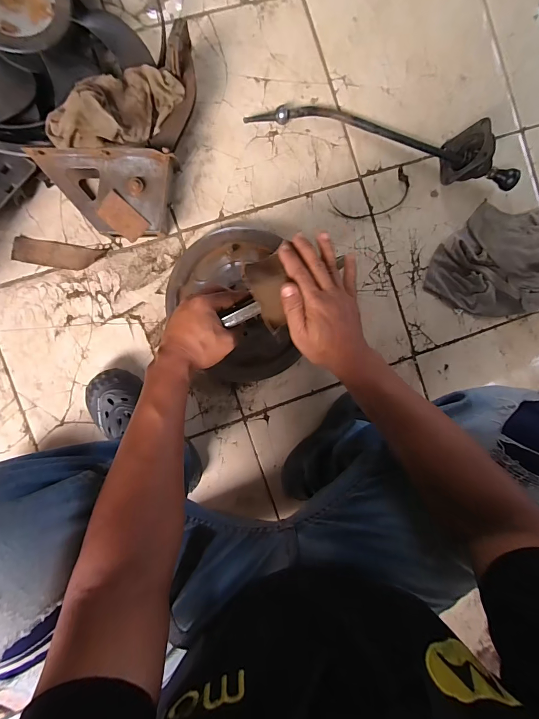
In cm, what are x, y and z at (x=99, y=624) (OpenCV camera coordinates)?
(-12.1, 18.8, 24.2)

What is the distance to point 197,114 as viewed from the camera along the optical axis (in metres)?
0.688

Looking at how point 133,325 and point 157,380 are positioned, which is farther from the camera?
point 133,325

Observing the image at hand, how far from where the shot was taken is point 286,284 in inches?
15.27

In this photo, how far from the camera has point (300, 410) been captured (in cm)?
72.7

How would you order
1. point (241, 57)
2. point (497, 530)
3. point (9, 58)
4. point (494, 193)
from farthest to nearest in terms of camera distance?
point (494, 193) → point (241, 57) → point (9, 58) → point (497, 530)

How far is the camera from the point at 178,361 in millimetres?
372

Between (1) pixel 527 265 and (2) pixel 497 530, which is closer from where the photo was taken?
(2) pixel 497 530

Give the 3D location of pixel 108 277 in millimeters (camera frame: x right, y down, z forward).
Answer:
(-321, -163, 681)

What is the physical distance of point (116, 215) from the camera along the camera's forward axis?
0.617 metres

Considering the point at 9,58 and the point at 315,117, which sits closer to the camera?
the point at 9,58

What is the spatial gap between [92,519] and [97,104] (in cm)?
61.0

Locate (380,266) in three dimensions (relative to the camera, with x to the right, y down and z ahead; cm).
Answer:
(24.2, -20.4, 74.5)

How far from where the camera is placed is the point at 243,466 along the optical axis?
708mm

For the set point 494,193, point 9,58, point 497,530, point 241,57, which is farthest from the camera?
point 494,193

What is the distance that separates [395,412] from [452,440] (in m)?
0.058

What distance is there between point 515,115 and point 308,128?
1.551 ft

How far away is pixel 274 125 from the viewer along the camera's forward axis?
70.3 cm

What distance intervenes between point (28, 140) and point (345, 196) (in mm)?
614

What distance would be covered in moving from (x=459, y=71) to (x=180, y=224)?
0.685 meters

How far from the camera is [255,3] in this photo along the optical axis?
26.99 inches

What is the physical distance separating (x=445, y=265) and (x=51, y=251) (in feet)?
2.679

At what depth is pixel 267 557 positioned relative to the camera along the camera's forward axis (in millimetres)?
391
